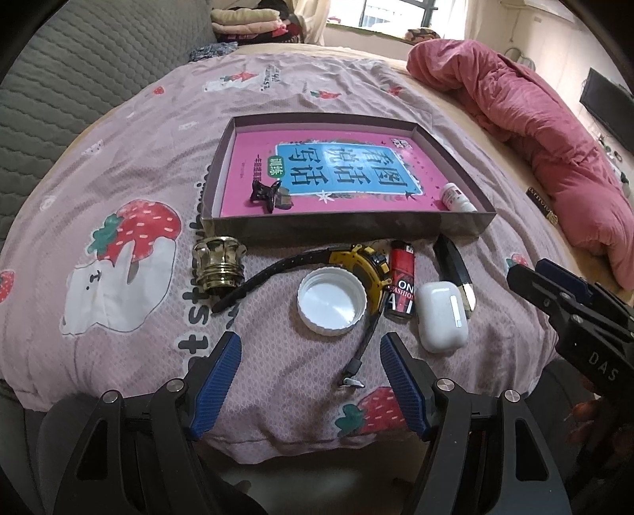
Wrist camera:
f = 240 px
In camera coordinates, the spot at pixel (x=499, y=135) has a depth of 52.1 centimetres.
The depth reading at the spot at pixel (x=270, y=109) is 37.6 centimetres.
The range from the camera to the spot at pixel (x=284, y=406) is 14.9 centimetres.
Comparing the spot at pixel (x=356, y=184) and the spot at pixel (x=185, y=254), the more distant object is the spot at pixel (x=356, y=184).
